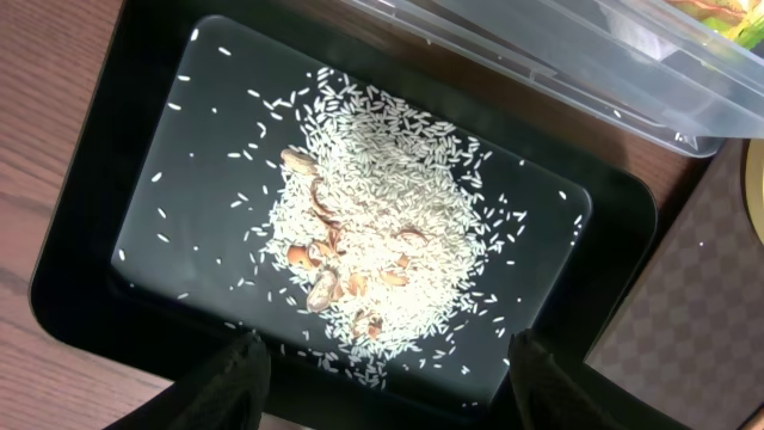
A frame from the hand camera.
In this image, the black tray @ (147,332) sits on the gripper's left.
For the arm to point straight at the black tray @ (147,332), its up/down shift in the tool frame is 7.8 cm down.
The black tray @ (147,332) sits 21.1 cm from the camera.
